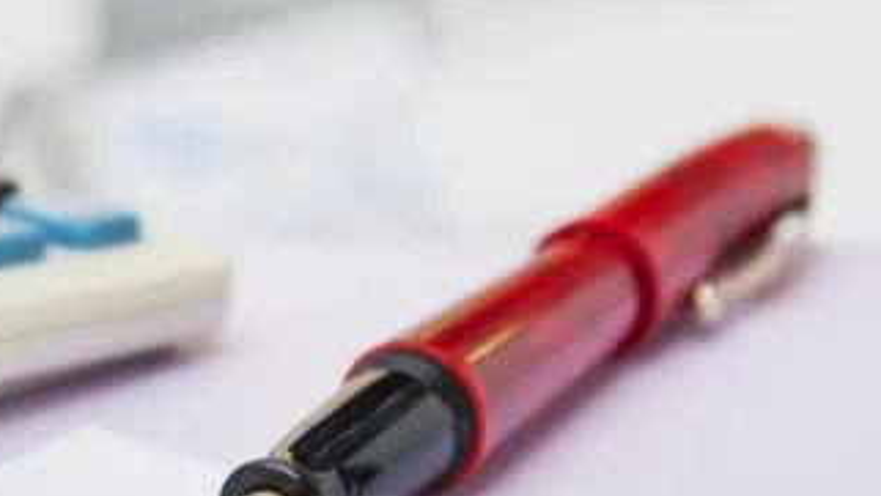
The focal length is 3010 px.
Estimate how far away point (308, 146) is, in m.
0.61
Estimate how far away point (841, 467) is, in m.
0.38
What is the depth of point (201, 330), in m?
0.41
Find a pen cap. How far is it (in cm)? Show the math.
Location: (698, 215)
Opposite edges: (627, 261), (811, 138)
Span in the image = sqrt((811 - 627)^2 + (261 - 138)^2) = 221 px
Real span ≈ 3.1 cm
Depth = focal length * real span / span in the image = 3010 * 3.1 / 221 = 42.2 cm
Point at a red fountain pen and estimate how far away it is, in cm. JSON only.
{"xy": [514, 352], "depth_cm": 36.9}
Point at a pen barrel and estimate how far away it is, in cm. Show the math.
Location: (525, 338)
Opposite edges: (355, 371), (632, 272)
Span in the image = sqrt((632 - 355)^2 + (371 - 272)^2) = 294 px
Real span ≈ 3.7 cm
Depth = focal length * real span / span in the image = 3010 * 3.7 / 294 = 37.9 cm
